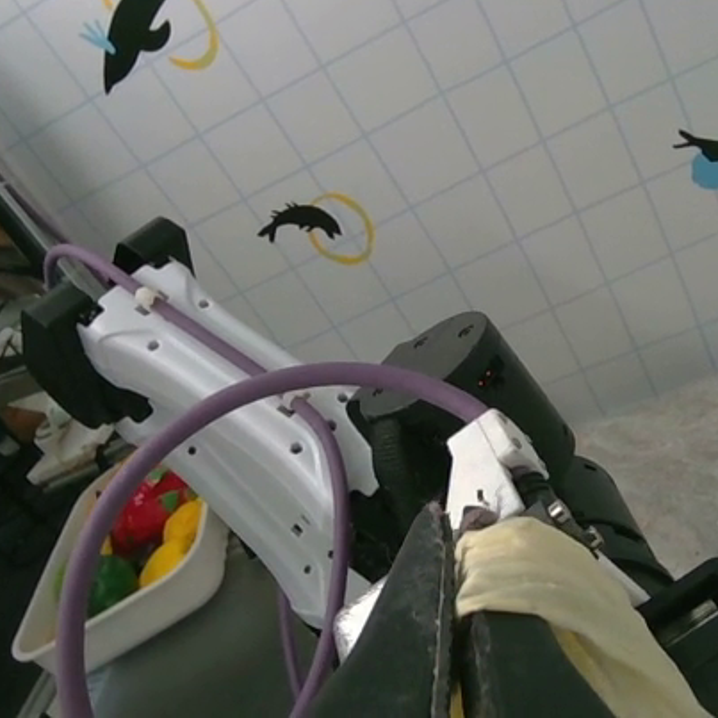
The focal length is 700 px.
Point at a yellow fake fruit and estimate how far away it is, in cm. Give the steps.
Pixel: (166, 558)
Endpoints: (139, 586), (180, 545)
Apparent size = √((180 − 139)² + (586 − 545)²) = 58 px
True size ≈ 6.3 cm
Depth = focal length × true size / apparent size = 700 × 6.3 / 58 = 76.0 cm
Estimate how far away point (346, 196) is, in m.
0.696
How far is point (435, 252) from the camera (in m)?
0.721
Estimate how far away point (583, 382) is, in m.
0.788
